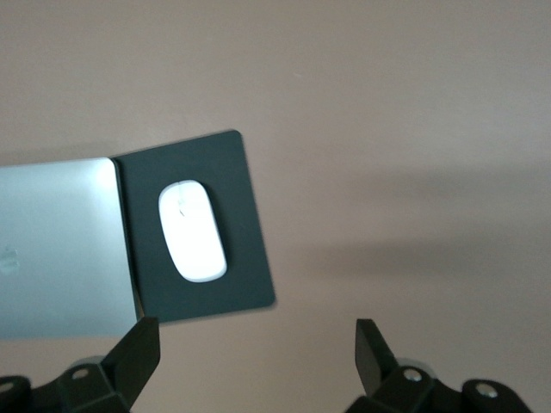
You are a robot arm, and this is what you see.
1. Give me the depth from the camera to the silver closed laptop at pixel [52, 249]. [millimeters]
The silver closed laptop at pixel [52, 249] sits about 387 mm away.
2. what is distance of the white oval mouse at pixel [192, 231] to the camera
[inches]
It's 14 in away.
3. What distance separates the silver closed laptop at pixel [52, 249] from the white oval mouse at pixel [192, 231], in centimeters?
Roughly 17 cm.
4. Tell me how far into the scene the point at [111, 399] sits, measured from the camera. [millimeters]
86 mm or so.
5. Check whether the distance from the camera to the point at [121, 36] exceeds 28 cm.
yep
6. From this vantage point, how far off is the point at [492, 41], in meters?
It's about 0.34 m away.
